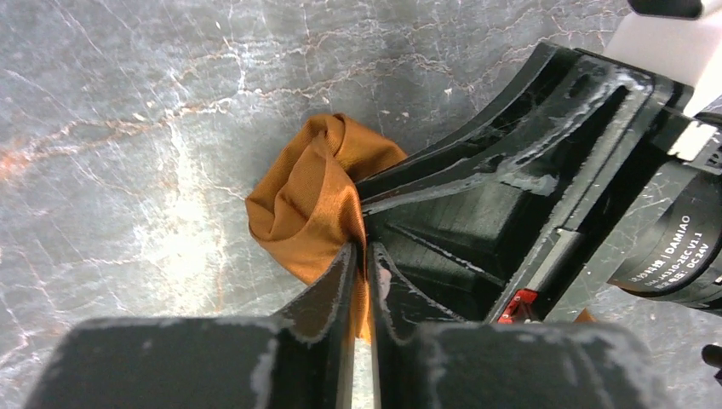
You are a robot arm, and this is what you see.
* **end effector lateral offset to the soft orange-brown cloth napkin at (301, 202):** left: 2.4 centimeters
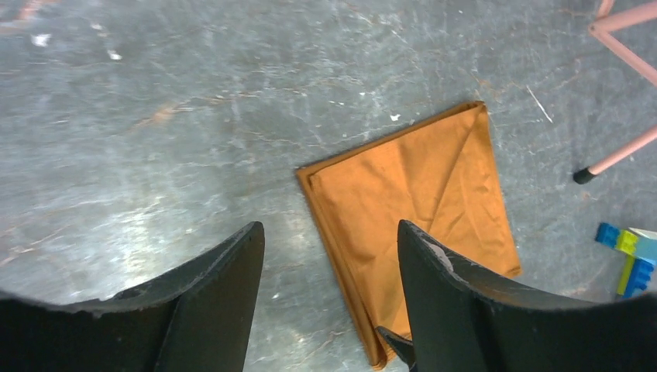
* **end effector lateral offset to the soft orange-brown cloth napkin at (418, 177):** right: 9.9 centimeters
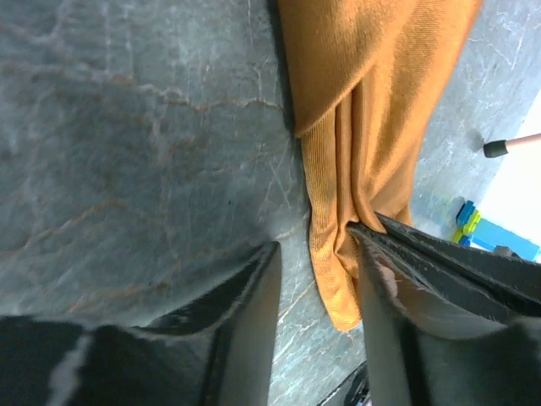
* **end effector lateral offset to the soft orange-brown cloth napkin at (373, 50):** right: 1.7 centimeters
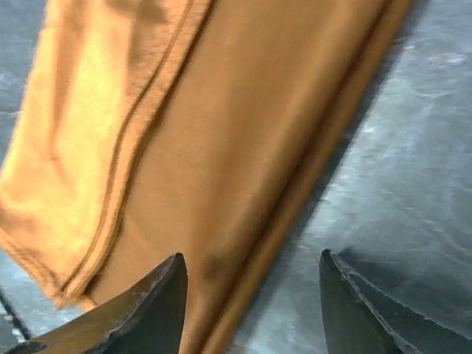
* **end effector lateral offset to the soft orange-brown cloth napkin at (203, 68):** left: 1.9 centimeters
